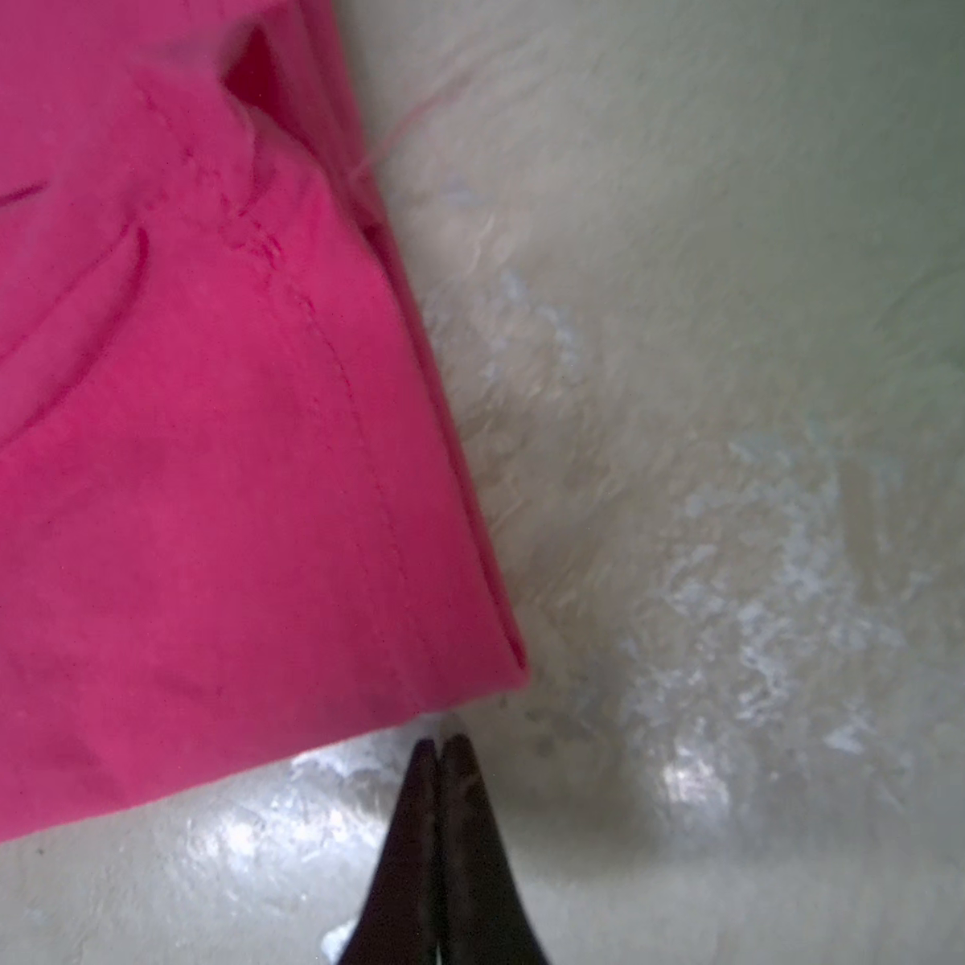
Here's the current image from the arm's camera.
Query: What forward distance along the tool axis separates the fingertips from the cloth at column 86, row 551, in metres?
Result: 0.023 m
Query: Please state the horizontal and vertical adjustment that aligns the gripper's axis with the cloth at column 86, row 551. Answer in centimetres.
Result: left 6.4 cm, then up 3.1 cm
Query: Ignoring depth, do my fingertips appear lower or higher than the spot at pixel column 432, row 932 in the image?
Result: higher
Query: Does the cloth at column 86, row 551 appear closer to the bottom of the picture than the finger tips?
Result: no
